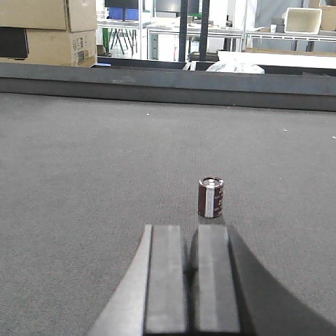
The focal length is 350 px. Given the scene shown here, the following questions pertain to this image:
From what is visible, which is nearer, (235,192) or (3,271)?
(3,271)

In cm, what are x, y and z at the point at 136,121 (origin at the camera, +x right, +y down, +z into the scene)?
(-6.8, -10.0, 74.2)

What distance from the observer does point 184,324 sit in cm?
7.4

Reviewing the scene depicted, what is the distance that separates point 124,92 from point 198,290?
836mm

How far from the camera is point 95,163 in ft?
1.791

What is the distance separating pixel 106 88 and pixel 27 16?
251 mm

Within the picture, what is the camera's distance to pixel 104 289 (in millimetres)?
309

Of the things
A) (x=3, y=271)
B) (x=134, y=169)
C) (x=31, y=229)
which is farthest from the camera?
(x=134, y=169)

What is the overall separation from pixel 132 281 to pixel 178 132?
1.982ft

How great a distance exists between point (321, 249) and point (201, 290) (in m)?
0.324

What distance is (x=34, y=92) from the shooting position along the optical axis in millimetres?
911

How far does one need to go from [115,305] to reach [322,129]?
2.340 feet

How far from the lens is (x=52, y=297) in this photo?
30.0cm

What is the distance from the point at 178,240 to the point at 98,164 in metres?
0.457

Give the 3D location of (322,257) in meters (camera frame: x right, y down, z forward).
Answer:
(0.157, 0.092, 0.349)

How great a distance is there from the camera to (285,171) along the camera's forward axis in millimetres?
526

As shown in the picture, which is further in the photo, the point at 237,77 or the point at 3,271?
the point at 237,77

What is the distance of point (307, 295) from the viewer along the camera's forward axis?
30.5 centimetres

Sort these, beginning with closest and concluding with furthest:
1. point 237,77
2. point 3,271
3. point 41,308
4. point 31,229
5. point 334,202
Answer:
1. point 41,308
2. point 3,271
3. point 31,229
4. point 334,202
5. point 237,77

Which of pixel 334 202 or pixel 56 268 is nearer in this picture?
pixel 56 268

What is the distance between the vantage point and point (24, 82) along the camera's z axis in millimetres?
903

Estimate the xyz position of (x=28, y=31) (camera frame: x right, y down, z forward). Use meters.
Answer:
(-0.345, -0.342, 0.877)

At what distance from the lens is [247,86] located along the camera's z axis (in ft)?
2.814
